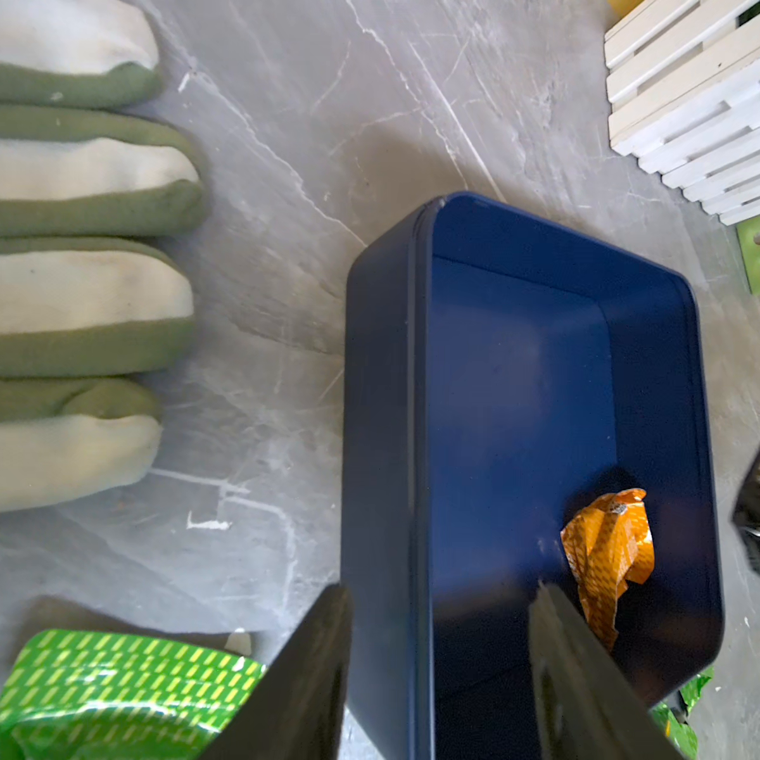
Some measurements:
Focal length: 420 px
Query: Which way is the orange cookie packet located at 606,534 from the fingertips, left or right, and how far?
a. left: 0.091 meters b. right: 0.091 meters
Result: b. right: 0.091 meters
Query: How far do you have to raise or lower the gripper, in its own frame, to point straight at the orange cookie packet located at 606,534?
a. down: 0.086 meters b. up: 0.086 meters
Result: a. down: 0.086 meters
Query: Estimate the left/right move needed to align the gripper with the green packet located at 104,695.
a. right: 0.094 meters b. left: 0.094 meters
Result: b. left: 0.094 meters
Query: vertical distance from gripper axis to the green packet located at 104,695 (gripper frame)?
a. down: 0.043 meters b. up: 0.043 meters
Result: a. down: 0.043 meters
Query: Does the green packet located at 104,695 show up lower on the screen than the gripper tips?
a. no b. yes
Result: b. yes
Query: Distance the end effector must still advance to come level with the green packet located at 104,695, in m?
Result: 0.006 meters.
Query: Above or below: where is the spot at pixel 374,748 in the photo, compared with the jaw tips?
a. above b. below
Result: b. below
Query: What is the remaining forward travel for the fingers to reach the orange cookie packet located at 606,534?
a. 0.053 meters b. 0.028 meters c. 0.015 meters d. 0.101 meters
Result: d. 0.101 meters
